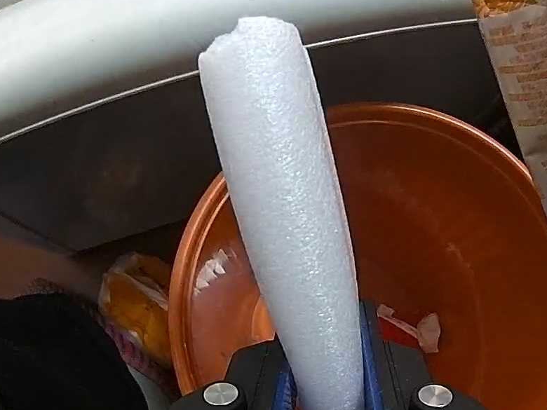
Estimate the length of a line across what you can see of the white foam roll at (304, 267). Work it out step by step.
Actual size ≈ 2.0 cm
Endpoints: (255, 280), (353, 255)
Apparent size = √((353 - 255)² + (280 - 255)²) = 101 px
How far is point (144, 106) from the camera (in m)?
0.203
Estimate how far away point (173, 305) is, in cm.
19.4
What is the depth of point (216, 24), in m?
0.151
